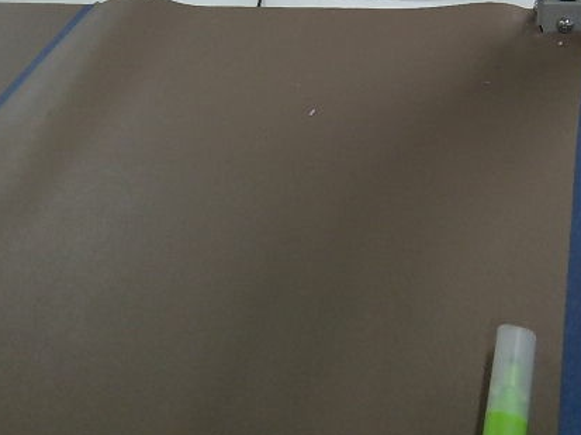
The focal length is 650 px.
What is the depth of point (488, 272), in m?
0.301
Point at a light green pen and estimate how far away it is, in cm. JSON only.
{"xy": [504, 430], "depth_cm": 24.3}
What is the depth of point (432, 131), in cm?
37.2
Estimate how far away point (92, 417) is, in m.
0.281
